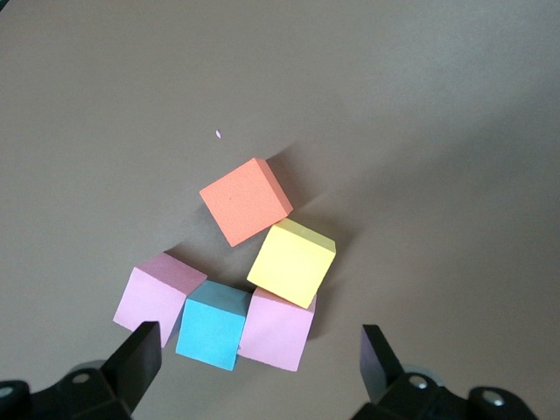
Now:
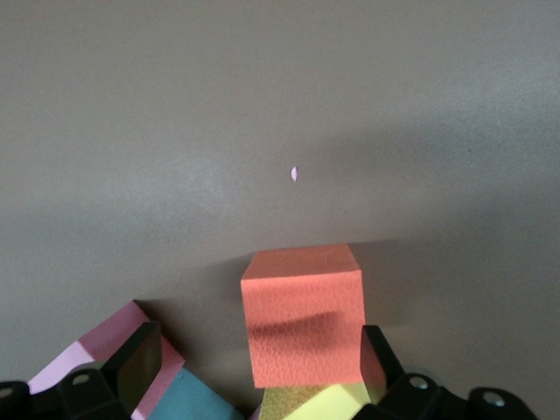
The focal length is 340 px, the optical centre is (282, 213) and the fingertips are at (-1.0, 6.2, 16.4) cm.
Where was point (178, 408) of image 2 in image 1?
[208, 293]
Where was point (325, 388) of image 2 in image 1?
[269, 231]
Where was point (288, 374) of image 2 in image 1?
[242, 227]
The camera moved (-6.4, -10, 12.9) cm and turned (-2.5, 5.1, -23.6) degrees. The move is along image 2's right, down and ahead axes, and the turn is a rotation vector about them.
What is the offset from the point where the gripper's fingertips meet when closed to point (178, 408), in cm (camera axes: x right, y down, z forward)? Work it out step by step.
In image 1: (208, 293)
Lens distortion: small
With the camera's turn undone = (208, 293) rotated by (2.5, -5.1, 23.6) degrees = (153, 237)
Disparity in y = 237 - 408 = -171 px
Pixels from centre = 237 - 213 = 24 px
Depth = (focal length * move down - pixels from centre * move ahead) / disparity = (340 * (-10) - 24 * 12.9) / (-171) = (-3400 - 309.6) / (-171) = -3709.6 / (-171) = 21.7 cm
Right of the camera = (x - centre x) * depth / focal length = (178 - 282) * 21.7 / 340 = -6.6 cm
Down from the camera = (y - centre y) * depth / focal length = (408 - 213) * 21.7 / 340 = 12.4 cm
From the fingertips = (right, down, depth) - fingertips = (-6.6, 12.4, 21.7) - (-1.0, 6.2, 16.4) = (-5.6, 6.2, 5.3) cm
Would closing now pinch that exact spot? no
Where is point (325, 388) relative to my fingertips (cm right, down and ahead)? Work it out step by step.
In image 1: (269, 231)
Lens distortion: small
With the camera's turn undone = (269, 231) rotated by (2.5, -5.1, 23.6) degrees = (236, 204)
Disparity in y = 204 - 388 = -184 px
Pixels from centre = 204 - 213 = -9 px
Depth = (focal length * move down - pixels from centre * move ahead) / disparity = (340 * (-10) - (-9) * 12.9) / (-184) = (-3400 - (-116.1)) / (-184) = -3283.9 / (-184) = 17.8 cm
Right of the camera = (x - centre x) * depth / focal length = (325 - 282) * 17.8 / 340 = 2.3 cm
Down from the camera = (y - centre y) * depth / focal length = (388 - 213) * 17.8 / 340 = 9.2 cm
From the fingertips = (right, down, depth) - fingertips = (2.3, 9.2, 17.8) - (-1.0, 6.2, 16.4) = (3.3, 3.0, 1.4) cm
Would closing now pinch that exact spot? no
